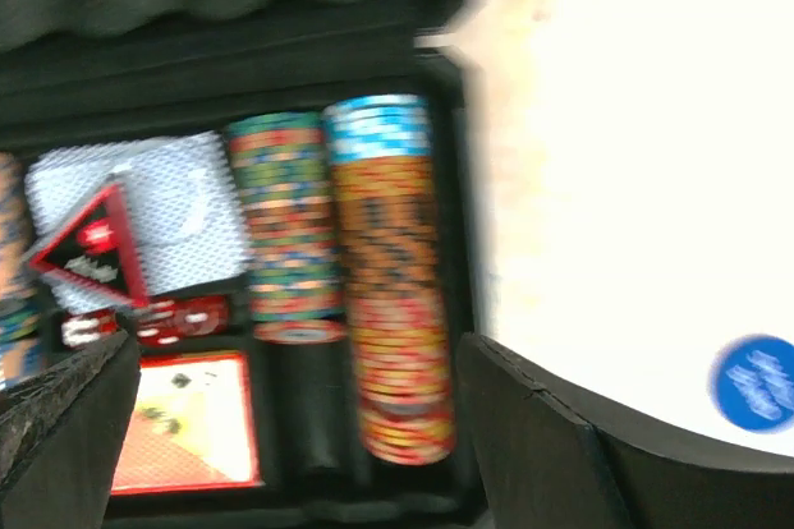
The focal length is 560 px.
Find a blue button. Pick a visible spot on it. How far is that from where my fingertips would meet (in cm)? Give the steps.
Where the fingertips would meet: at (301, 343), depth ≈ 14.9 cm
Blue button: at (765, 377), depth ≈ 27.5 cm
Ahead = object depth - fingertip depth = 27.5 - 14.9 = 12.6 cm
Right of the fingertips ≈ 23.0 cm
Down from the fingertips ≈ 3.5 cm
Straight-line distance = √(ahead² + right² + down²) = √(12.6² + 23.0² + 3.5²) = 26.5 cm
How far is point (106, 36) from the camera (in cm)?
23.2
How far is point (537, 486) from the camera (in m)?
0.099
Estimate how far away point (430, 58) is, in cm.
22.7
